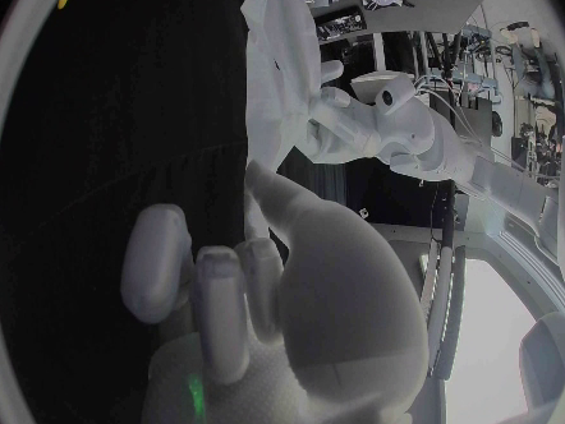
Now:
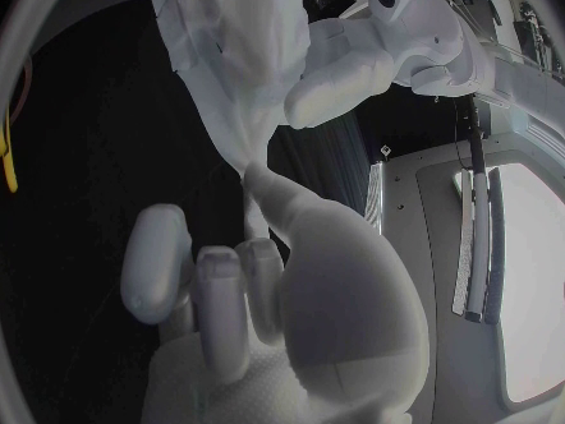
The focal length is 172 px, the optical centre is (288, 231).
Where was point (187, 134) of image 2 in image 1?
[197, 103]
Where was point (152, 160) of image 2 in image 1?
[159, 106]
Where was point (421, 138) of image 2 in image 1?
[398, 214]
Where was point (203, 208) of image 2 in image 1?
[188, 178]
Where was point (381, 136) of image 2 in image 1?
[361, 200]
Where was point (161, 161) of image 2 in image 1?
[166, 112]
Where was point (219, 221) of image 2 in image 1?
[198, 199]
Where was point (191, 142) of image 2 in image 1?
[197, 112]
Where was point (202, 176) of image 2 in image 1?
[197, 149]
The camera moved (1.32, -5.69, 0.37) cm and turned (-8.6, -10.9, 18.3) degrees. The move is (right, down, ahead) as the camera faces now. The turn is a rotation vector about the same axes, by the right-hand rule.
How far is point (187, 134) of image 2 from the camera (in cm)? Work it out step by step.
Same point in image 1: (197, 103)
Lens distortion: too large to triangulate
Depth by eye ≈ 47.1 cm
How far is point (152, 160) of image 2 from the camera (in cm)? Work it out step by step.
Same point in image 1: (159, 106)
Lens distortion: too large to triangulate
Depth by eye ≈ 38.6 cm
